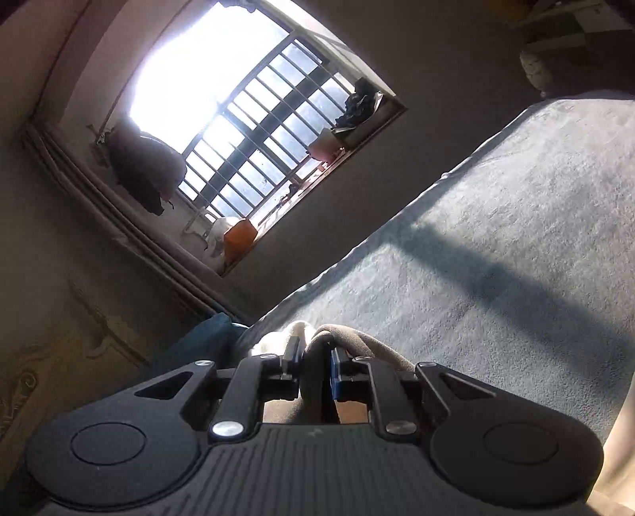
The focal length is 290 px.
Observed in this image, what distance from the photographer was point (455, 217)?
54.0 centimetres

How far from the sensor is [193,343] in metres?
0.941

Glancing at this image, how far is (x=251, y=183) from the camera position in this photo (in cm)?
220.5

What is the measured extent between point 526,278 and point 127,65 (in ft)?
8.182

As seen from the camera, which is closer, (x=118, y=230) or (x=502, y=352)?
(x=502, y=352)

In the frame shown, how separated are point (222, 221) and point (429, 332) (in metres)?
1.977

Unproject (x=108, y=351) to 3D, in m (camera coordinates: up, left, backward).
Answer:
(-0.406, 1.083, -1.242)

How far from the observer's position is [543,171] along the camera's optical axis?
0.389m

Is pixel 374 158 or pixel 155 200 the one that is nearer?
pixel 374 158

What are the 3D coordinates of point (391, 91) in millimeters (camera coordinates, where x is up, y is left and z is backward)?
(845, -348, -1167)

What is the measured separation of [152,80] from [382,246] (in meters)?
2.259

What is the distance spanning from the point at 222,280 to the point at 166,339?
50.7cm

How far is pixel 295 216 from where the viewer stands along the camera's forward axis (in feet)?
5.033

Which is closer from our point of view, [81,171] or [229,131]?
[81,171]

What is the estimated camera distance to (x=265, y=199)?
2232 millimetres

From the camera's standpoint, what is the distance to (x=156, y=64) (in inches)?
62.57

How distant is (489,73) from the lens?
958 mm
